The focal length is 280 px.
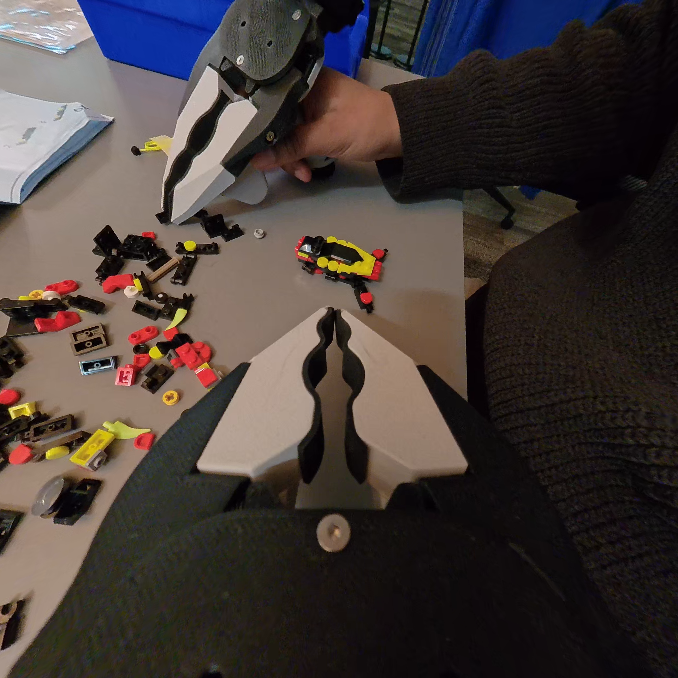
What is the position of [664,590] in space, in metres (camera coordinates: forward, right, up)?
(0.107, 0.122, -0.095)

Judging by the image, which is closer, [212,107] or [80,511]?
[80,511]

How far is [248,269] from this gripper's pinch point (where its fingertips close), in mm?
100

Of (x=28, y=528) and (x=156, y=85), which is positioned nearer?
(x=28, y=528)

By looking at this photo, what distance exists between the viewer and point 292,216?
0.825ft

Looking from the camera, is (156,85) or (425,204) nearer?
(425,204)

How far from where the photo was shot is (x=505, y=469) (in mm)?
64

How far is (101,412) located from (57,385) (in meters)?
0.030

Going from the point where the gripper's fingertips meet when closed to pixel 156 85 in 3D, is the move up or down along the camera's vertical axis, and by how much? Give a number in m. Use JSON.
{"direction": "up", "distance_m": 0.269}

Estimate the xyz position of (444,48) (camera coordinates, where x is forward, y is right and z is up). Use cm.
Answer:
(88.0, 32.5, 89.7)

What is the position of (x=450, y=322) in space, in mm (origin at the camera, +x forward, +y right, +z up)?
(223, 88, 13)

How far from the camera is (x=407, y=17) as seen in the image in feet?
9.416

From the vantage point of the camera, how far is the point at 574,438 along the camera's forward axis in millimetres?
135

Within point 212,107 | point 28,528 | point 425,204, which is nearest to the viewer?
point 28,528

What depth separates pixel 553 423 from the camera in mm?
143

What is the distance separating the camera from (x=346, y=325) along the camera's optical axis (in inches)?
4.72

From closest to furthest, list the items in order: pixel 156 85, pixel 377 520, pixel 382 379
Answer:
pixel 377 520, pixel 382 379, pixel 156 85

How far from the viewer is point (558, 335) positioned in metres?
0.169

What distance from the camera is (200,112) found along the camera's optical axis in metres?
0.196

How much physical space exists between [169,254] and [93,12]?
31.0 centimetres

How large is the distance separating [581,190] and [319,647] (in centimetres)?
39.0

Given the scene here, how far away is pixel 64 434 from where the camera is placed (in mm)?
144

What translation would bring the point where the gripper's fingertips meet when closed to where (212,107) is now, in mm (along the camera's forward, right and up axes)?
(40, -85, 142)

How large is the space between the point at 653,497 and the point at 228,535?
0.158 metres

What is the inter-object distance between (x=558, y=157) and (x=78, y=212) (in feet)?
1.282

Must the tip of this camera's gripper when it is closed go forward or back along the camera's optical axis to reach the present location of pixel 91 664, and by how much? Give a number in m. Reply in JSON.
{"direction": "back", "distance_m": 0.115}

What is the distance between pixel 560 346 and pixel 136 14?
0.485m
